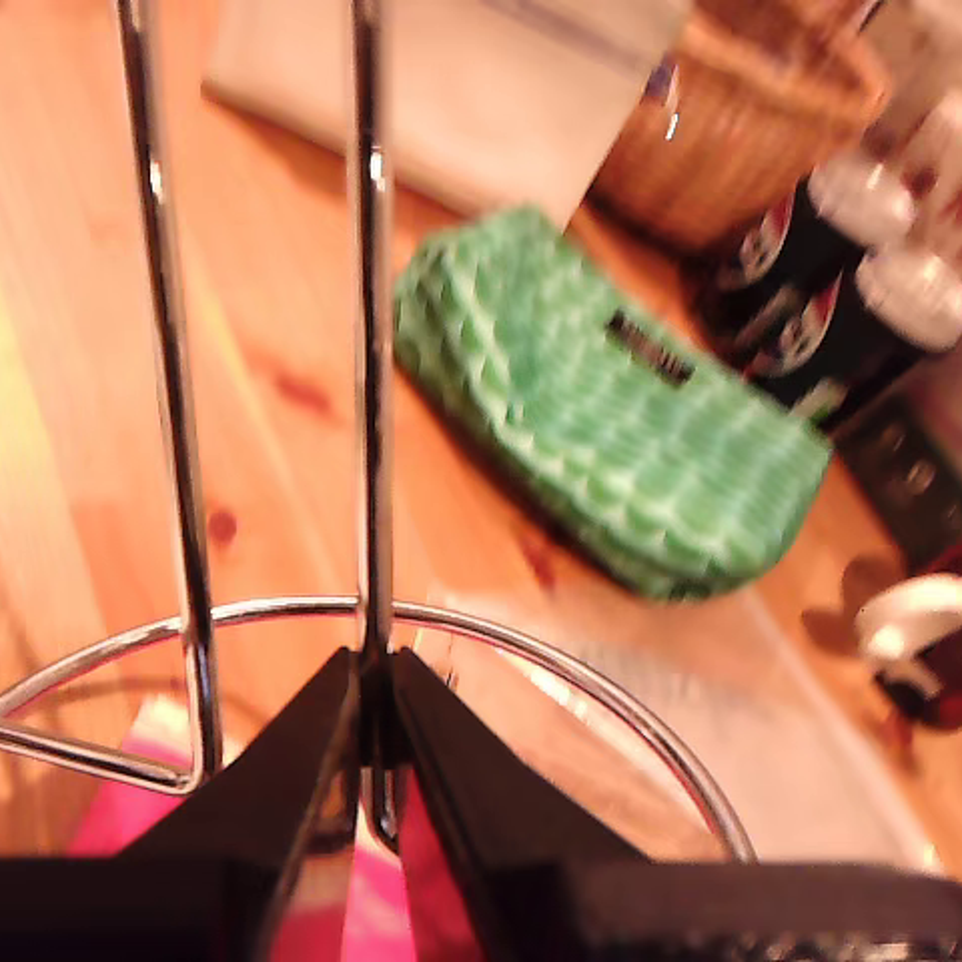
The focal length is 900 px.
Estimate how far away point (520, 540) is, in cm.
41.0
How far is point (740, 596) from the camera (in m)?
0.44
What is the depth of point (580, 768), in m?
0.35
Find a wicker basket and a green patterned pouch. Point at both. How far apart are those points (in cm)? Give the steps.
Wicker basket: pixel (776, 91), depth ≈ 49.1 cm
Green patterned pouch: pixel (678, 475), depth ≈ 40.1 cm
Difference in the image plane ≈ 22.5 cm
Depth difference = 49.1 - 40.1 = 9.0 cm
Total distance = √(difference in the image plane² + depth difference²) = √(22.5² + 9.0²) = 24.2 cm
